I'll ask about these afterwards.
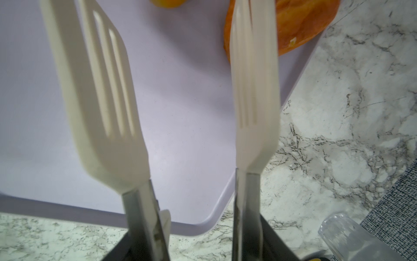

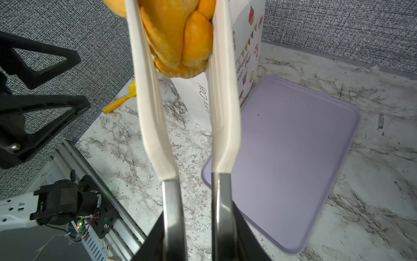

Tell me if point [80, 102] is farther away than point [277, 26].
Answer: No
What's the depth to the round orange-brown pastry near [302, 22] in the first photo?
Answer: 4.9 inches.
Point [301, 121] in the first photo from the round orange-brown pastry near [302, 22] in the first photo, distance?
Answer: That's roughly 4.4 inches.
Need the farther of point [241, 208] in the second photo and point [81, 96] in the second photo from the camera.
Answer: Point [241, 208] in the second photo, I'd say.
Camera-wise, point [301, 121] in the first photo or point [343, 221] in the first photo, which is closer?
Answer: Point [301, 121] in the first photo.
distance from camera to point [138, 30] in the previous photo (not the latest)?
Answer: 4.9 inches, roughly.
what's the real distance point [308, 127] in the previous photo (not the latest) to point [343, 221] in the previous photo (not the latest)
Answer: Just about 8.4 inches.
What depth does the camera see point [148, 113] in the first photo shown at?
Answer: Somewhere near 5.9 inches.
